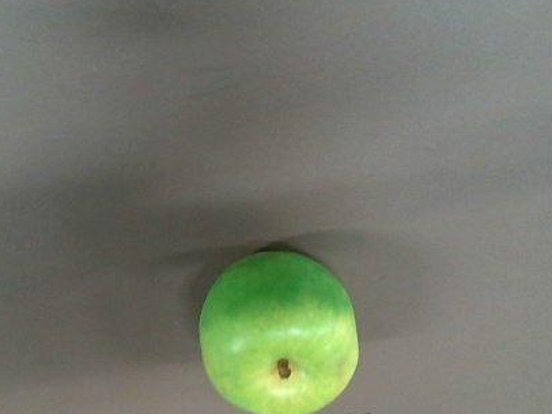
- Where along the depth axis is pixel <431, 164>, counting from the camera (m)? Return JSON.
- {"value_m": 0.270}
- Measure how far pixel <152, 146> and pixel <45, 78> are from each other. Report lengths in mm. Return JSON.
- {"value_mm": 60}
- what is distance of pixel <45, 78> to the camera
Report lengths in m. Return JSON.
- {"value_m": 0.244}
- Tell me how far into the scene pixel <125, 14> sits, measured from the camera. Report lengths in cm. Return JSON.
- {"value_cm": 23.2}
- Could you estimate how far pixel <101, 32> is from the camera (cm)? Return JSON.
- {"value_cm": 23.5}
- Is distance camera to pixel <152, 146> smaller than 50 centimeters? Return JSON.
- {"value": true}
